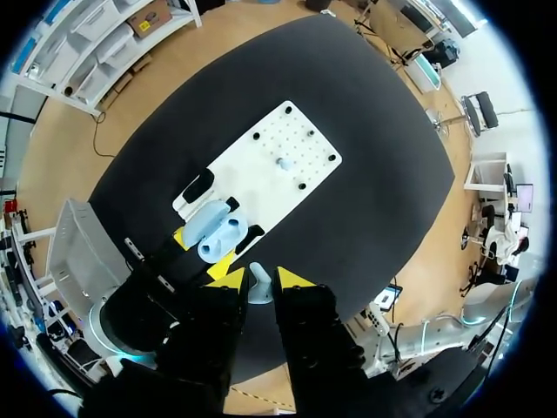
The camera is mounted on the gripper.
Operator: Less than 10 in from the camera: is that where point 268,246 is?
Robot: no
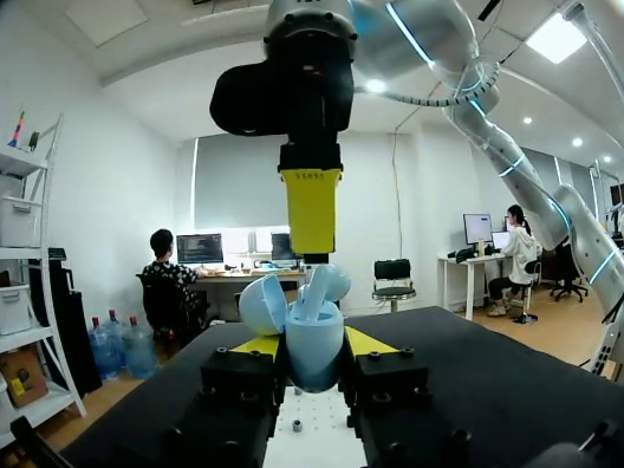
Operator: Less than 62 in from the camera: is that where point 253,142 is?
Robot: no
